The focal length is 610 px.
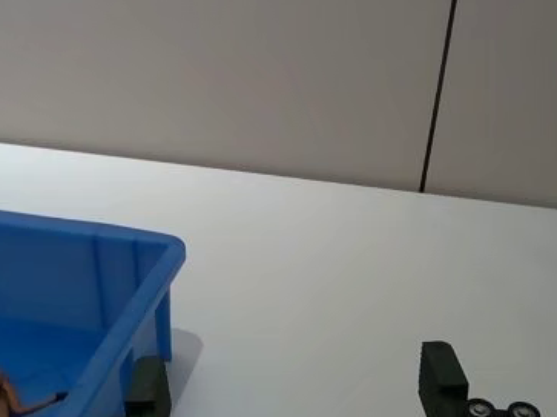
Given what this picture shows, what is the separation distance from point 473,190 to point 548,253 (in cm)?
10.5

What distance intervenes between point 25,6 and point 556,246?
50.8 cm

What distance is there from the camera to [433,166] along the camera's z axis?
0.553 meters

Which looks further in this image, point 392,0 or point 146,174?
point 146,174

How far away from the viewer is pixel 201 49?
0.543 meters

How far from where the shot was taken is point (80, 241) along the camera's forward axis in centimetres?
33.3

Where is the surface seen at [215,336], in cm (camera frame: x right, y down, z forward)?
(-3.8, 7.8, 36.7)

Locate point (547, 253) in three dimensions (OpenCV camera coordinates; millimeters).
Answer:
(210, 35, 471)

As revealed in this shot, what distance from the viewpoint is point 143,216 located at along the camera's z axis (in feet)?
1.621

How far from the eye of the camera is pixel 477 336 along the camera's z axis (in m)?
0.377

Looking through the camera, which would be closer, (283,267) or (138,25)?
(283,267)

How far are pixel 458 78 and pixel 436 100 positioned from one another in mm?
26

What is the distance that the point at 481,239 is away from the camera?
1.594 ft

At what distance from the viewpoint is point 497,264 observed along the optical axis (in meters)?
0.454

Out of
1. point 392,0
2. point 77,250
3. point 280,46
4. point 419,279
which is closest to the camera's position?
point 77,250

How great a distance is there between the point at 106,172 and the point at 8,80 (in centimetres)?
14.2

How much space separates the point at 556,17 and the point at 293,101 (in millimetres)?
225

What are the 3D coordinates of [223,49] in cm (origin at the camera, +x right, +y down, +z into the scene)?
(-4.9, -14.2, 54.0)

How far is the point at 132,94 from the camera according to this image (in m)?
0.576

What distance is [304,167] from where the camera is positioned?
1.896 feet

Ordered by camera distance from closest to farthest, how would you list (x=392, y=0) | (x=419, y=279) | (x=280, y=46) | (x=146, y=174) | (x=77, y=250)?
(x=77, y=250), (x=419, y=279), (x=392, y=0), (x=280, y=46), (x=146, y=174)

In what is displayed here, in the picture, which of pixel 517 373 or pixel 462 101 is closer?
pixel 517 373

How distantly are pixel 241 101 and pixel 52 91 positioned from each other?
0.621 feet
